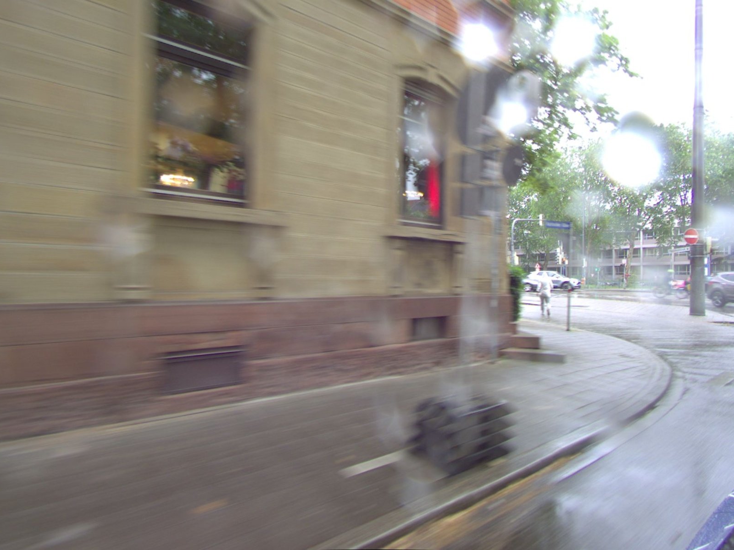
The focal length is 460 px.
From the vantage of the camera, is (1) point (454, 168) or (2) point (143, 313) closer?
(2) point (143, 313)

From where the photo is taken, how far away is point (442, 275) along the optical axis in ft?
21.3

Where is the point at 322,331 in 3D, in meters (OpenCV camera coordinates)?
(-0.50, 0.61, 5.15)

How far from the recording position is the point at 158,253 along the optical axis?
164 inches

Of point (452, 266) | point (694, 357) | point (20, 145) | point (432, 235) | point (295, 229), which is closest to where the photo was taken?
point (20, 145)

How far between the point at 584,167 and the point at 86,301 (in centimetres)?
6326

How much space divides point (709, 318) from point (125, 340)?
17583mm

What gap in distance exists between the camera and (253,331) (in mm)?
4641

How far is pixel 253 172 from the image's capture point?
15.8 feet

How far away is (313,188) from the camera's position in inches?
202

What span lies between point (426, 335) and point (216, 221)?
3.34 metres

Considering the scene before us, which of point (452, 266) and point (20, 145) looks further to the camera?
point (452, 266)

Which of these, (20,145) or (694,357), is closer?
(20,145)

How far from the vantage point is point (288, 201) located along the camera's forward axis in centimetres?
495

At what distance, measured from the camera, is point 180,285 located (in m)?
4.28

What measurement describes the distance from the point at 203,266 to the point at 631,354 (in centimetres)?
798

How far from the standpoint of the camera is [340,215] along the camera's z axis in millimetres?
5391

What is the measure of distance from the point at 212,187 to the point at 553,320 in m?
14.6

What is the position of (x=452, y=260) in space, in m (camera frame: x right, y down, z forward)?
(1.24, -0.21, 6.59)

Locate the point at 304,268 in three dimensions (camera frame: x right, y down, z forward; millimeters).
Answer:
(-692, -67, 5090)

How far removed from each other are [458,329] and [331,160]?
2.99m

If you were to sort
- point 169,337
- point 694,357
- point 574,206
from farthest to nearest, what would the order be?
point 574,206, point 694,357, point 169,337

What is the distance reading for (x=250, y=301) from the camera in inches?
182
